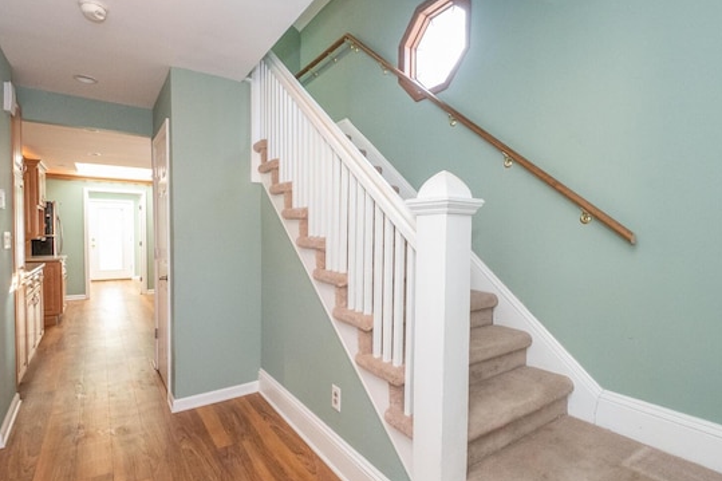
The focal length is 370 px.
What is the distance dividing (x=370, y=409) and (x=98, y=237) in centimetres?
993

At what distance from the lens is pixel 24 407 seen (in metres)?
2.43

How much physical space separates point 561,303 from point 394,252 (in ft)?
3.31

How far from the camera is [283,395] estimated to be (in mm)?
2459

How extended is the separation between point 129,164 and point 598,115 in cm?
660

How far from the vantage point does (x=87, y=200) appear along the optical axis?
7103 mm

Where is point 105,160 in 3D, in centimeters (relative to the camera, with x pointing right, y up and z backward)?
(-408, 127, -563)

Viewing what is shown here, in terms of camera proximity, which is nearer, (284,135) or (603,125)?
(603,125)

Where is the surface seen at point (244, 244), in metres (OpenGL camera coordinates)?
(-0.91, -0.03, -2.78)

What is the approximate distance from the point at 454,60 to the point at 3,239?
3088 millimetres

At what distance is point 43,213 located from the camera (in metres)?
5.00

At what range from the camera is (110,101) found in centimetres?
306

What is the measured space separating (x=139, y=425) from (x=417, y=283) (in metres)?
2.20

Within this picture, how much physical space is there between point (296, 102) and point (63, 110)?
7.04 ft

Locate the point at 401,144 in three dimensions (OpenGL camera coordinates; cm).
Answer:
(30, 74, -287)

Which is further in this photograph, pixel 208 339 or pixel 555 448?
pixel 208 339

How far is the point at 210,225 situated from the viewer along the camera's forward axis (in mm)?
2637

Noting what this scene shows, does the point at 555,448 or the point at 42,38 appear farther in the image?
the point at 42,38

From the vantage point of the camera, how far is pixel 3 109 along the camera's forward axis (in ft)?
7.16

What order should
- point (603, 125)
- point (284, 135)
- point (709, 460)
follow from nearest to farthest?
point (709, 460)
point (603, 125)
point (284, 135)

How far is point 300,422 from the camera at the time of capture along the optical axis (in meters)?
2.25

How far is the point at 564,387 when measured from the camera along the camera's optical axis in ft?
5.90

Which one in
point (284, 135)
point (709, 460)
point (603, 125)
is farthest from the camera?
point (284, 135)
